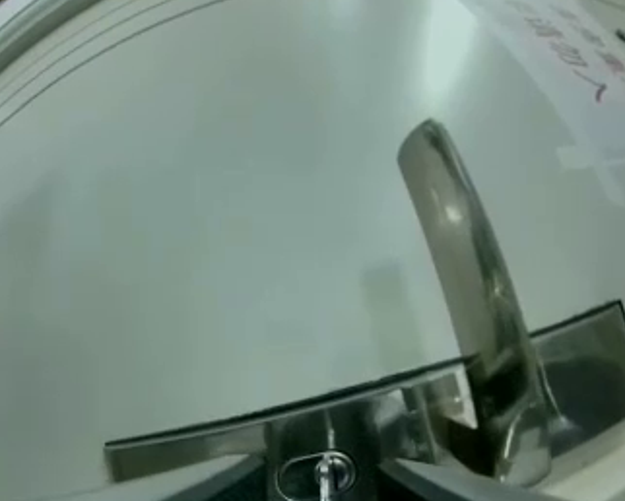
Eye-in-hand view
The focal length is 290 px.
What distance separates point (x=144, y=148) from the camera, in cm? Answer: The camera is 21.5 centimeters from point (x=144, y=148).
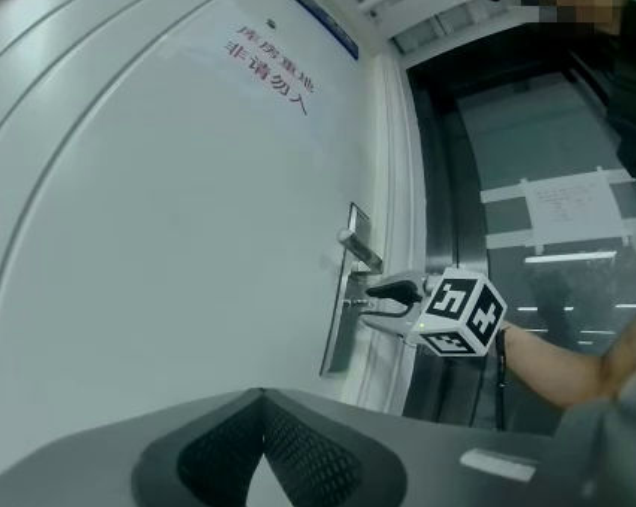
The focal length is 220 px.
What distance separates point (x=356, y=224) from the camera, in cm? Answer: The camera is 45.5 centimeters from point (x=356, y=224).
